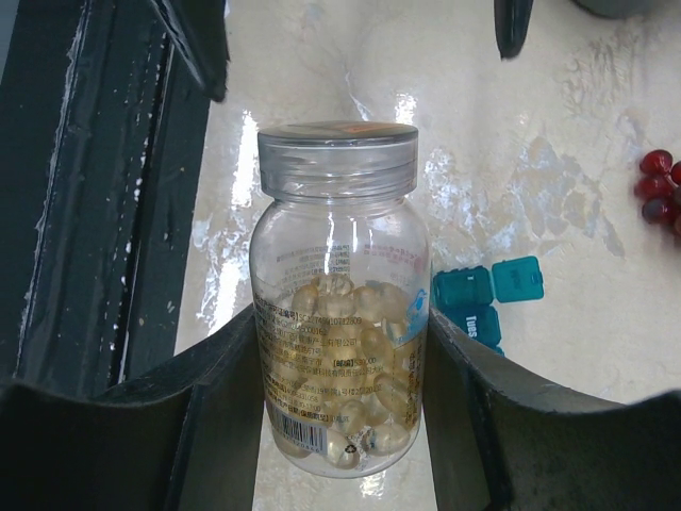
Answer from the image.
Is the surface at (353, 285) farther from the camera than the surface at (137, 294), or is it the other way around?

surface at (137, 294)

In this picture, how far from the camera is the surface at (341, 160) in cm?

9.0

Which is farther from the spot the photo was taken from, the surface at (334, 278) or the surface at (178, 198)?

surface at (178, 198)

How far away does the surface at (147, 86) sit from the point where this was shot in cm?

32.0

